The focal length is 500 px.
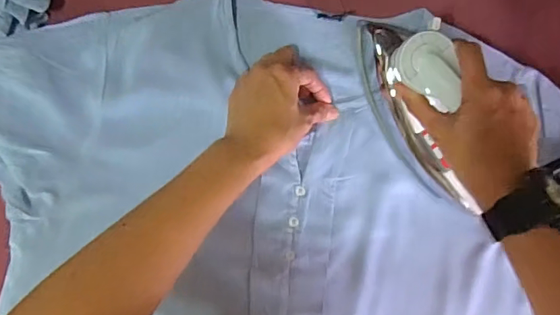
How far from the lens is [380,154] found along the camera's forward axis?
523 millimetres

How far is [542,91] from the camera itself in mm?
521

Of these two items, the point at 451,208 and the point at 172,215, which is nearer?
the point at 172,215

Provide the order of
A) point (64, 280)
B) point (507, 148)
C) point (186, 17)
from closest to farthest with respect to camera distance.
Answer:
point (64, 280)
point (507, 148)
point (186, 17)

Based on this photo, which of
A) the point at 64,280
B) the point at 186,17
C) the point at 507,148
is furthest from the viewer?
the point at 186,17

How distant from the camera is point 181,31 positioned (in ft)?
1.650

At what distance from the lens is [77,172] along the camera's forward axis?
51.0cm

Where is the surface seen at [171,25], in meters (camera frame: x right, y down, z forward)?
(-0.108, -0.133, 0.500)

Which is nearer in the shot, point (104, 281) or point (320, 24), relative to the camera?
point (104, 281)

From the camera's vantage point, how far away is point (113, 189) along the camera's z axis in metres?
0.515

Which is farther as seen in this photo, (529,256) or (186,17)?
(186,17)

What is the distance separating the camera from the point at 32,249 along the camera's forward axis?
0.513 metres

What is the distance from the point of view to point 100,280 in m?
0.344

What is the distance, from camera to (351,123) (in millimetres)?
521

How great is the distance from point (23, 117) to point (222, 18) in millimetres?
215

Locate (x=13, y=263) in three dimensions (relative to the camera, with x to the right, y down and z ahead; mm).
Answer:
(-264, 105, 520)

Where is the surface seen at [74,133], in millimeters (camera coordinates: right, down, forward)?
(-203, -25, 508)

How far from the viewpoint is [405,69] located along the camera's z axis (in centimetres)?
41.5

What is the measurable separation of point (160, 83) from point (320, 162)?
0.598 feet

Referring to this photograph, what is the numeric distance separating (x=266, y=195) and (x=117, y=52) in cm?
20.8

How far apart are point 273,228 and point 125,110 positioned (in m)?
0.194

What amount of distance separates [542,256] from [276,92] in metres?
0.251

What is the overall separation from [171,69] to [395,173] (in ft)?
0.839
